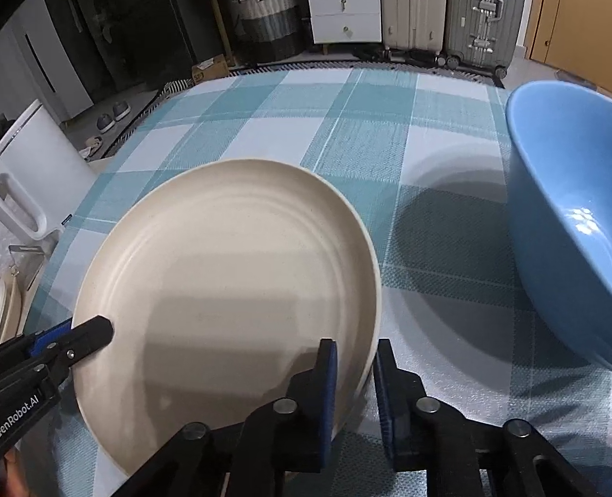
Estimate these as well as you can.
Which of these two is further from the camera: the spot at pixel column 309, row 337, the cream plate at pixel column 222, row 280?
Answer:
The cream plate at pixel column 222, row 280 is the more distant one.
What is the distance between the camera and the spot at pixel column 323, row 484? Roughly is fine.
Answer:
Roughly 10 cm.
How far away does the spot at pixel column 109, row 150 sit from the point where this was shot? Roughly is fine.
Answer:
About 133 cm.
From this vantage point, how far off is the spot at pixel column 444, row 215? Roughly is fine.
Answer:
I'd estimate 17 cm.
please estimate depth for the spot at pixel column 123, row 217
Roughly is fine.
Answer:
I'd estimate 18 cm.
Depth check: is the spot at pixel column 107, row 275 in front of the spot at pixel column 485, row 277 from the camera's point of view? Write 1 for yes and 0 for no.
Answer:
0
